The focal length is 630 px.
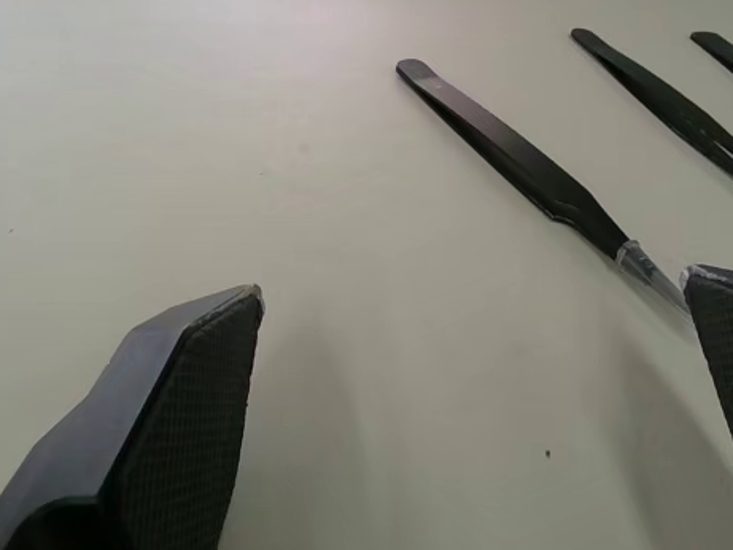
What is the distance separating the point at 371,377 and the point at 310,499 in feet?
0.081

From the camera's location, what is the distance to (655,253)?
0.472 feet

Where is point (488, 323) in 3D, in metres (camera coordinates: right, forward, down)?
(0.025, 0.126, 0.010)

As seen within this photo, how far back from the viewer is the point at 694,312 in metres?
0.096

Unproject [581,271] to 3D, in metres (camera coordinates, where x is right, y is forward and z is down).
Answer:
(0.048, 0.138, -0.001)

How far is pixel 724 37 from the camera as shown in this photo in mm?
233

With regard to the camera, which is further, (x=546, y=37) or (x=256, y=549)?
(x=546, y=37)

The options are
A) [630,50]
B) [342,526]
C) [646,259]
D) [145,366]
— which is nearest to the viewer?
[145,366]

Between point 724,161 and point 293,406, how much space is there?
0.142m

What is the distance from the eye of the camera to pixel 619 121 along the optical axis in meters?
0.185

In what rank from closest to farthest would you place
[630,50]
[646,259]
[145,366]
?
1. [145,366]
2. [646,259]
3. [630,50]

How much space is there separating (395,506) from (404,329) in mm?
35

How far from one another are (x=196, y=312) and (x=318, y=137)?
0.091 meters

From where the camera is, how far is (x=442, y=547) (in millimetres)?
95

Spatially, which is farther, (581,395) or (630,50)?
(630,50)

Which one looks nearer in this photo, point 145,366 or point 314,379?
point 145,366

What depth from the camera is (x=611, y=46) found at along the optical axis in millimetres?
215

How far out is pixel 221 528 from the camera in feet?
0.298

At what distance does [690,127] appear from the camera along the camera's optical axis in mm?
180

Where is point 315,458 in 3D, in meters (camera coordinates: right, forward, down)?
(-0.008, 0.103, 0.029)

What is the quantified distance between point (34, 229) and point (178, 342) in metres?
0.079

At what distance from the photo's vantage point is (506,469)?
0.104 m

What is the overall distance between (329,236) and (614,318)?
2.51 inches
